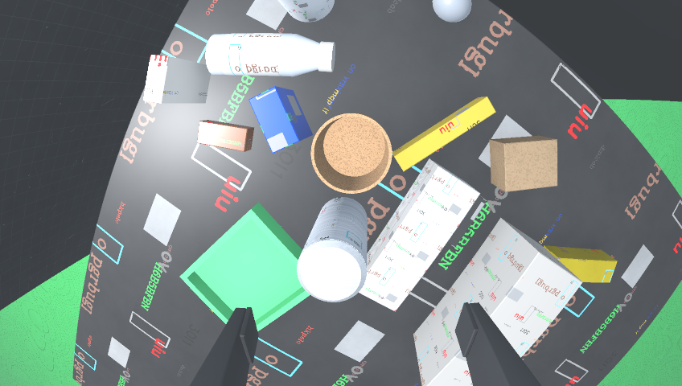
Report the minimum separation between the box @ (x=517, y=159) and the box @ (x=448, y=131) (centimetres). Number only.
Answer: 2.7
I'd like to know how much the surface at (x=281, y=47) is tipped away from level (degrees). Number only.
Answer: 10
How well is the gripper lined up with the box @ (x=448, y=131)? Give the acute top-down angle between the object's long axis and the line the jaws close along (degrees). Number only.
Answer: 34
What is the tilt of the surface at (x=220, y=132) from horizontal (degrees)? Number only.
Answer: 0
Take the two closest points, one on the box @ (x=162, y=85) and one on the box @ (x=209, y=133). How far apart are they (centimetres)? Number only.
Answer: 1.9
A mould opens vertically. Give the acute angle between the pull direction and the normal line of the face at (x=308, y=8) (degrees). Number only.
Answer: 90
